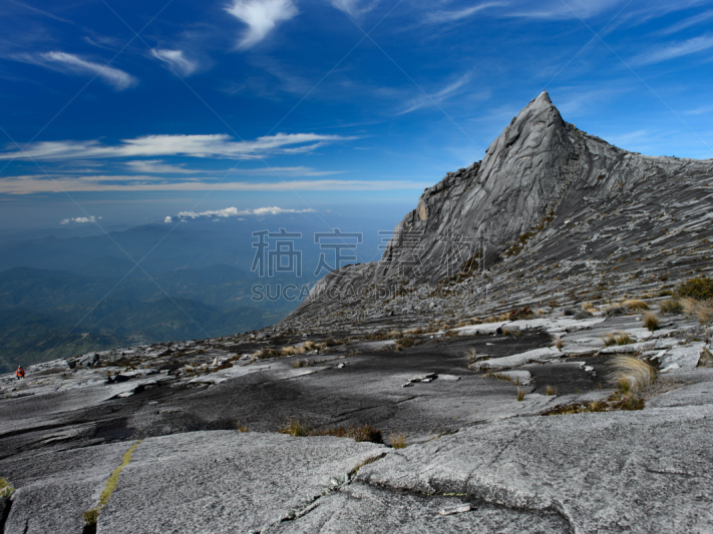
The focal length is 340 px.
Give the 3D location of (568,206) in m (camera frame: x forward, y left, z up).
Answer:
(48.71, -30.75, 8.68)

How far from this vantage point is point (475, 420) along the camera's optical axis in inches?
267

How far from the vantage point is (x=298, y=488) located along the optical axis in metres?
4.69

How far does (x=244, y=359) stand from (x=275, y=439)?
48.5 ft

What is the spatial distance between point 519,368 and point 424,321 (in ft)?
72.2

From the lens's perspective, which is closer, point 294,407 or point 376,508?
point 376,508

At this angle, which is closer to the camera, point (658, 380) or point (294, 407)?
point (658, 380)

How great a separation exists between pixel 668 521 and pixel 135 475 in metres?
6.93

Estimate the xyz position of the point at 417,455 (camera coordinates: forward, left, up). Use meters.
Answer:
(5.05, -0.91, -2.79)

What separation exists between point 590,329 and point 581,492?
41.1 ft

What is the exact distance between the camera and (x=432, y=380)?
10.9 m

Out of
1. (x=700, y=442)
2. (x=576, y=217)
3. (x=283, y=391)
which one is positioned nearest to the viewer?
(x=700, y=442)

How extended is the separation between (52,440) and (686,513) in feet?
38.9

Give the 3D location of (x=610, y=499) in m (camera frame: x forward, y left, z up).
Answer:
(3.25, -2.47, -2.26)

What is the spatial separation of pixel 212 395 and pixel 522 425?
10557 millimetres

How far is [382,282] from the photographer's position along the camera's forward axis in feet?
213

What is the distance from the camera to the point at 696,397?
18.2ft

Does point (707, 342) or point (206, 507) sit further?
point (707, 342)

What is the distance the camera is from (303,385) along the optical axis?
1230cm

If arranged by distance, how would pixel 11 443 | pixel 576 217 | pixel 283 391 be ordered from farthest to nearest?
1. pixel 576 217
2. pixel 283 391
3. pixel 11 443

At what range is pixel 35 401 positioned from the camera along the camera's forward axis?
1359 centimetres

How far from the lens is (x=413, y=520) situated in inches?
142

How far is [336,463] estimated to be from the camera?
211 inches
